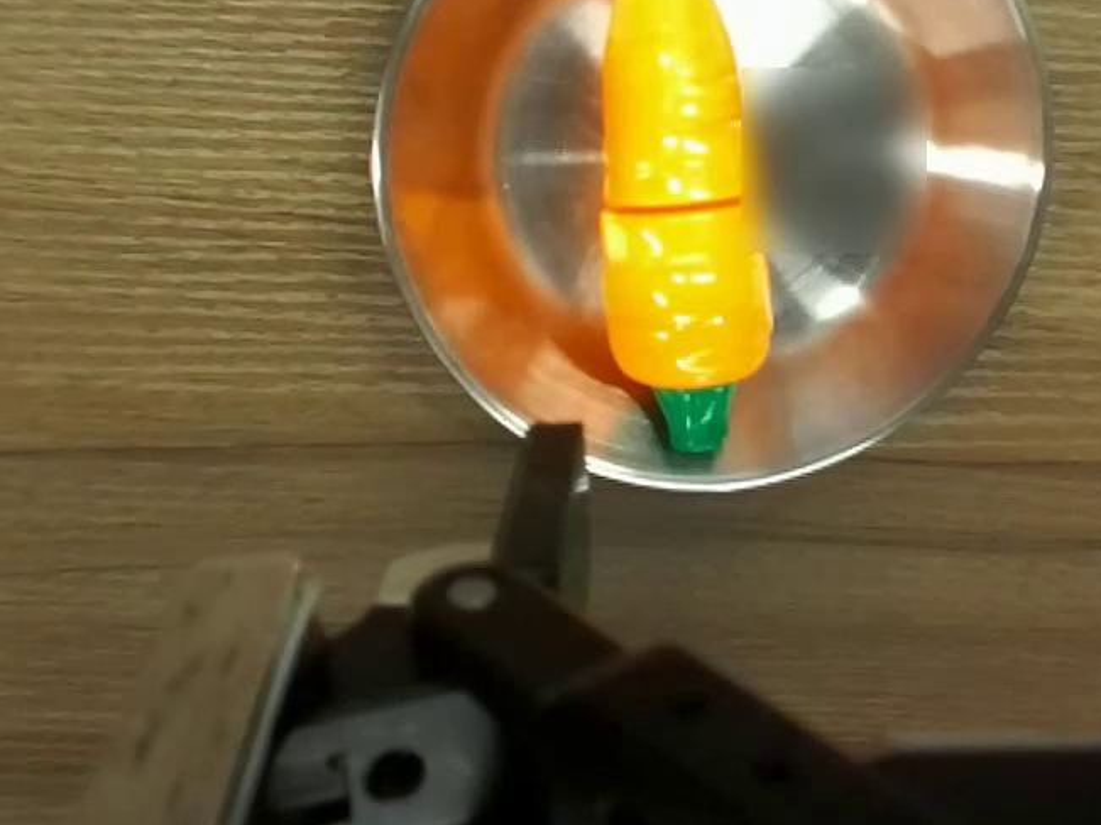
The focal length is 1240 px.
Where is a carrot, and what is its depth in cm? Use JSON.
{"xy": [675, 146], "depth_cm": 24.2}
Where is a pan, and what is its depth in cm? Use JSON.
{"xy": [848, 146], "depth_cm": 27.9}
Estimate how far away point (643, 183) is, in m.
0.244
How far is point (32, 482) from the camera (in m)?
0.278
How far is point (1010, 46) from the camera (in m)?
0.259
